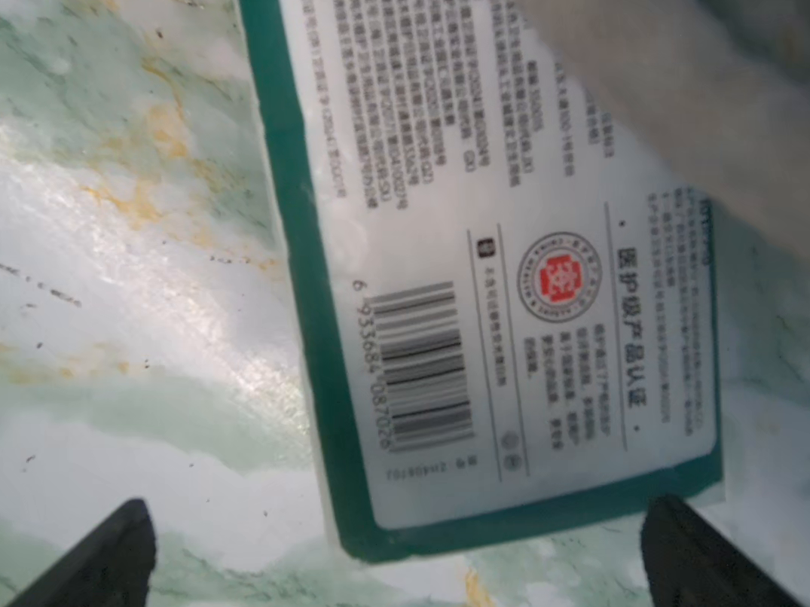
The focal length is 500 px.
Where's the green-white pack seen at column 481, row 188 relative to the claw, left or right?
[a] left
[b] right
[b] right
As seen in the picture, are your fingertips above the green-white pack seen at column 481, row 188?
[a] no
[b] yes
[a] no
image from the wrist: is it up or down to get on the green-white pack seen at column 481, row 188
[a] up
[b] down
[a] up
